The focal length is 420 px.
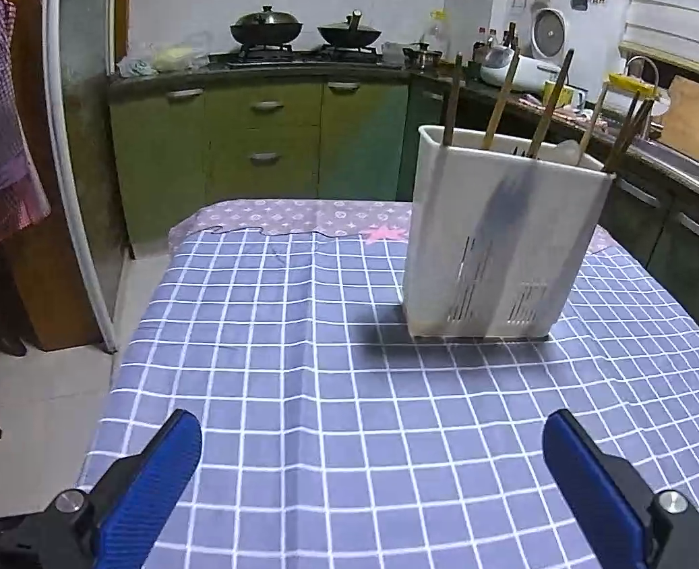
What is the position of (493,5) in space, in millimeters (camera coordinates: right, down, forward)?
(678, -1375, 1609)

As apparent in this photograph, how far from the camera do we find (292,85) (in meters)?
1.503

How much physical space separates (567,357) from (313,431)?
0.218 m

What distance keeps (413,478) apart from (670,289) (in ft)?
2.786

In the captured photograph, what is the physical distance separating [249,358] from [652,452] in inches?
12.30

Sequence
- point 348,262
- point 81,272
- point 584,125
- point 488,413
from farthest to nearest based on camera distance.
point 81,272
point 584,125
point 348,262
point 488,413

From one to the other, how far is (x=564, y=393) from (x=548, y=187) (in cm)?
15.5

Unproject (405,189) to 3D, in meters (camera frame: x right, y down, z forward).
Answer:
(0.257, -0.443, 1.883)

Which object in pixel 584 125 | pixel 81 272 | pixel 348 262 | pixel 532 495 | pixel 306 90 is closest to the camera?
pixel 532 495

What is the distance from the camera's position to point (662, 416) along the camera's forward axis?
0.839ft

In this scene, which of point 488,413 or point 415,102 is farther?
point 415,102

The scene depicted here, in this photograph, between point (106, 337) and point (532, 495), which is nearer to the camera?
point (532, 495)

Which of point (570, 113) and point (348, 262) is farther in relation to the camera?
point (570, 113)

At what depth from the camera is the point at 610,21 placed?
1156mm

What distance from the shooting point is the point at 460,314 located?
314 mm

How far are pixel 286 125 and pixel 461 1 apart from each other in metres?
1.241

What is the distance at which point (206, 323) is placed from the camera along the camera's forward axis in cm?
32.7

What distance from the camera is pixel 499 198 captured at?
0.835 ft

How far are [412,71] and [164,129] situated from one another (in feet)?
3.487

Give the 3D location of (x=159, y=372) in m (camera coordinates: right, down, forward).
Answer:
(-0.140, 0.063, 0.277)

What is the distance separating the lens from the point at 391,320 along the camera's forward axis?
1.123ft

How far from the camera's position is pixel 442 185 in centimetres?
25.1

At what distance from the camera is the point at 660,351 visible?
0.323 m
